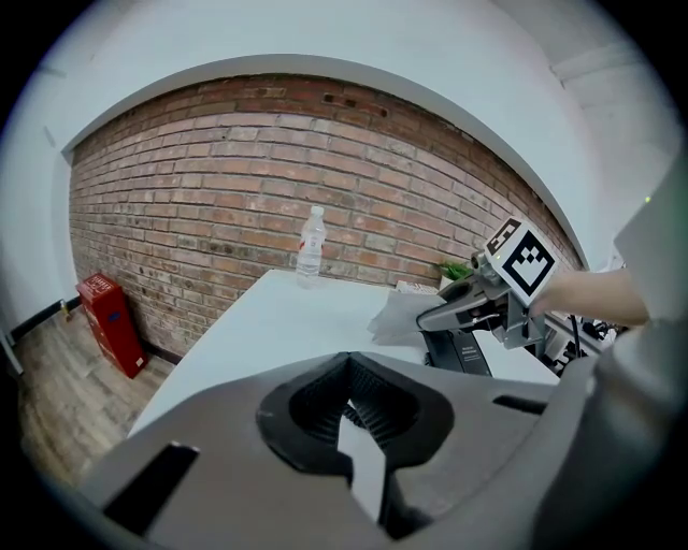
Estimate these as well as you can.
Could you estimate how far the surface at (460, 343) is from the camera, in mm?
234 millimetres

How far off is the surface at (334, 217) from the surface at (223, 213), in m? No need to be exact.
0.40 metres

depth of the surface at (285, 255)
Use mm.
545 millimetres

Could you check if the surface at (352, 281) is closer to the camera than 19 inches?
no

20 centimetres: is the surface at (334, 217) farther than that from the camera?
yes

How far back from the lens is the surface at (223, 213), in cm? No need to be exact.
47 centimetres

